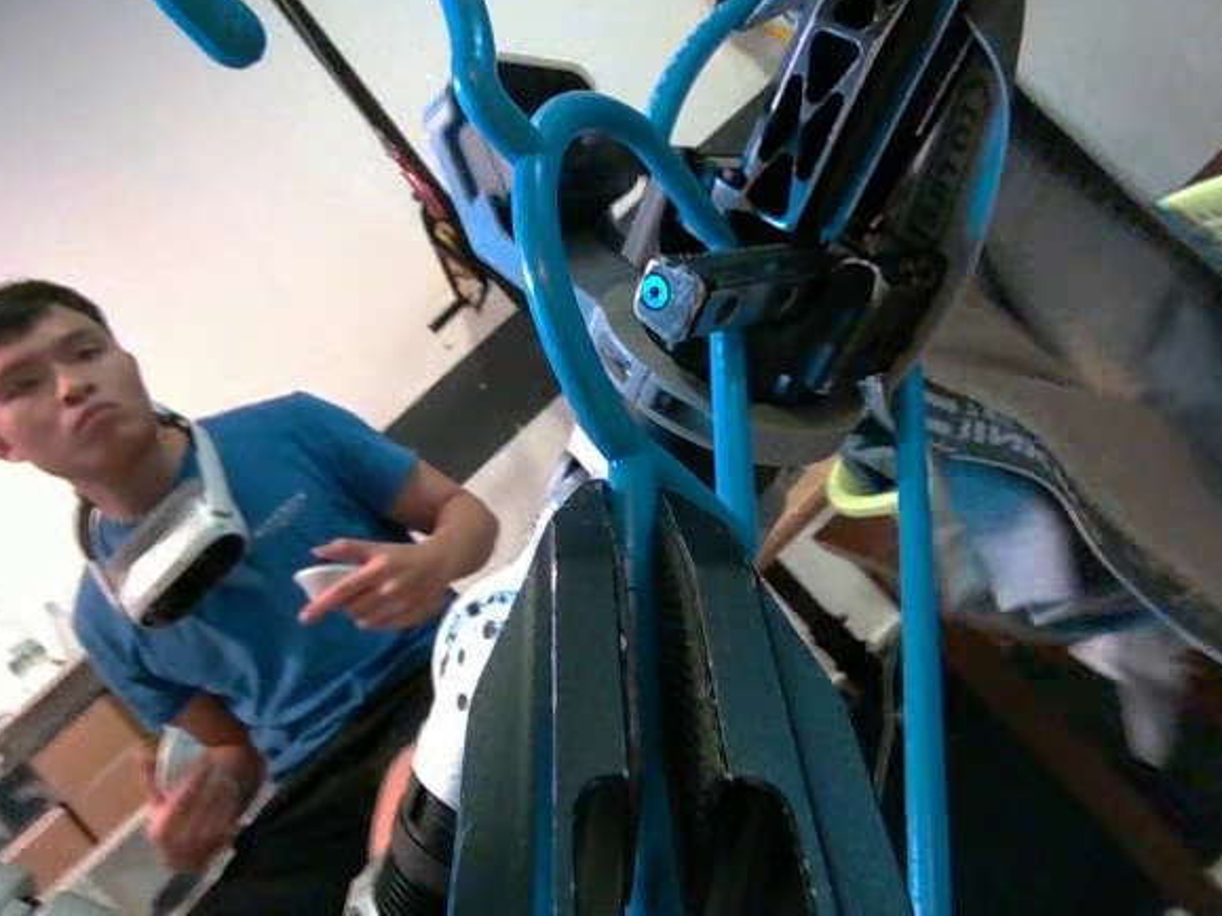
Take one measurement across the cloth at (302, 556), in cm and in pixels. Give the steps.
True size ≈ 38.3 cm
Endpoints: (200, 691), (391, 441)
Size in the image = √((391 - 200)² + (691 - 441)²) = 315 px
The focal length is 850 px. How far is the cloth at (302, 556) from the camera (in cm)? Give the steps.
Distance from the camera = focal length · true size / size in the image = 850 · 38.3 / 315 = 103.3 cm
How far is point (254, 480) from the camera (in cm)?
102.4
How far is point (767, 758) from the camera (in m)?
0.07
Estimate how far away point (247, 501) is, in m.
1.01
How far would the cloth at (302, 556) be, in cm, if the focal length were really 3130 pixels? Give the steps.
Distance from the camera = focal length · true size / size in the image = 3130 · 38.3 / 315 = 380.6 cm
